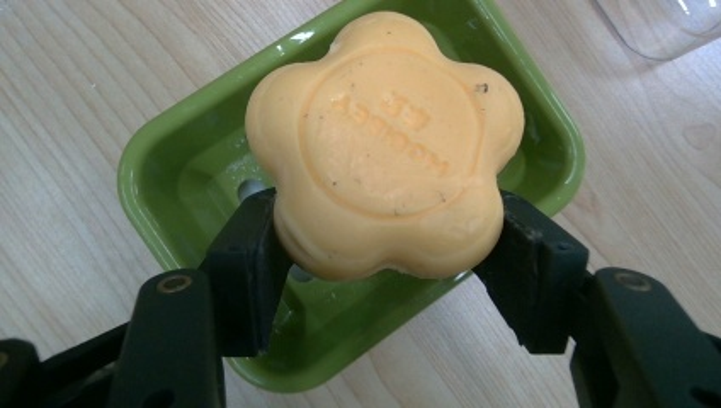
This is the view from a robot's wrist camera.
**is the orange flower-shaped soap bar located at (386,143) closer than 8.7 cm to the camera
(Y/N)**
Y.

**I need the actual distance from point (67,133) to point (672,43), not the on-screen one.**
24.1 cm.

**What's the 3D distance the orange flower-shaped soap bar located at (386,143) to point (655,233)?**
14.9 cm.

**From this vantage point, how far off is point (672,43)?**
15.1 cm.

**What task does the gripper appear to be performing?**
Picking up or placing a bar of soap

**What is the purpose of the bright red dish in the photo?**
The dish is green rather than red, and it appears to serve as a soap dish.

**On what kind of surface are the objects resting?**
A light wood-grain surface

